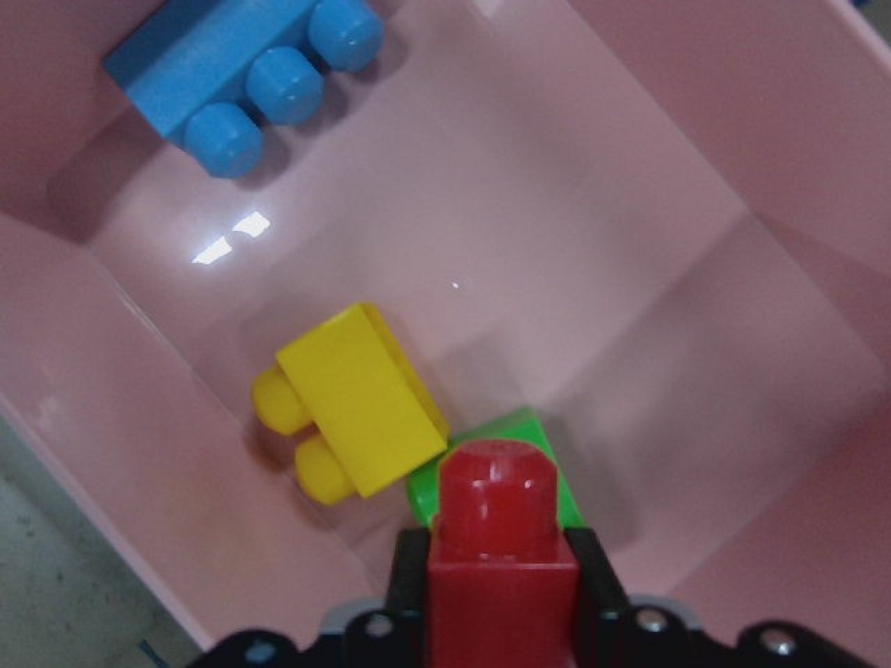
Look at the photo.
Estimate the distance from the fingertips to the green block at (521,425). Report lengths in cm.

about 8.8 centimeters

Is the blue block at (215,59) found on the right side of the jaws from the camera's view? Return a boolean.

false

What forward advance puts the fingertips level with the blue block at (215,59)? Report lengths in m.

about 0.101 meters

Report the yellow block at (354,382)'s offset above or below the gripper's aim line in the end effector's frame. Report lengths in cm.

up by 3.0 centimeters

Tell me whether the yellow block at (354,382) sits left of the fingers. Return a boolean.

true

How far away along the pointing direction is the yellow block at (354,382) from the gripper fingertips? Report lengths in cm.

about 8.6 centimeters

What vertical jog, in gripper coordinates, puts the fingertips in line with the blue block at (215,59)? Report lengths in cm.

up by 15.1 centimeters

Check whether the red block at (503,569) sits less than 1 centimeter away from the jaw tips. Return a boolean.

false

